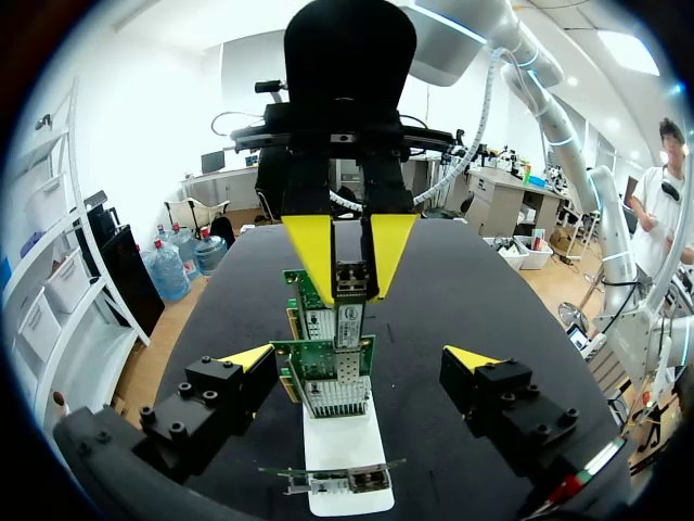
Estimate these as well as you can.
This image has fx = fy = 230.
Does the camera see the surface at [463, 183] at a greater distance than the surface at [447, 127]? No
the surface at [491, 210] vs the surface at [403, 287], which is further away surface at [491, 210]
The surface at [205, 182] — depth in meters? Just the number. 2.44
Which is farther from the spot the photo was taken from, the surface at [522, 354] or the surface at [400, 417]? surface at [522, 354]
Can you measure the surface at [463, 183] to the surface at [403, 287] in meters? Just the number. 2.05
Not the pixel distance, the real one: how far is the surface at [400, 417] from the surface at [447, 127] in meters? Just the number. 3.16
